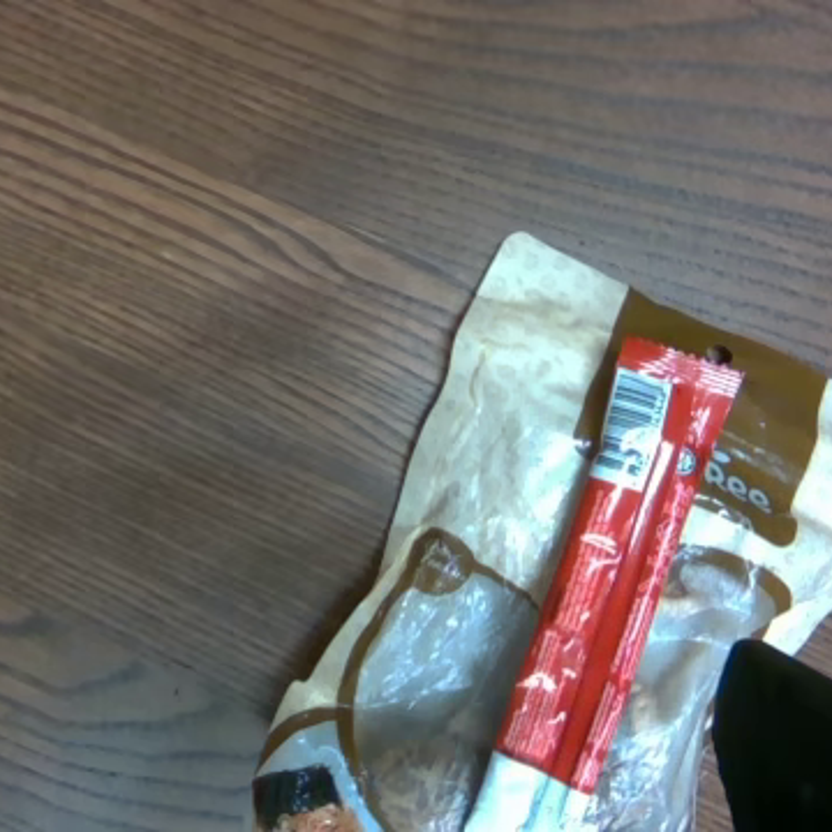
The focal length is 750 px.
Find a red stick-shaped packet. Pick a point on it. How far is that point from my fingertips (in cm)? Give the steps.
Where the fingertips would meet: pixel (302, 684), depth ≈ 9.5 cm
Red stick-shaped packet: pixel (673, 391), depth ≈ 21.2 cm
Forward = object depth − fingertip depth = 21.2 − 9.5 = 11.7 cm
Right of the fingertips ≈ 10.4 cm
Down from the fingertips ≈ -4.1 cm
Distance = √(forward² + right² + down²) = √(11.7² + 10.4² + (-4.1)²) = 16.2 cm
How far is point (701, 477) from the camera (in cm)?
21.1
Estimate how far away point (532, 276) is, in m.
0.249
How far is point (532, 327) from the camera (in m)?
0.244
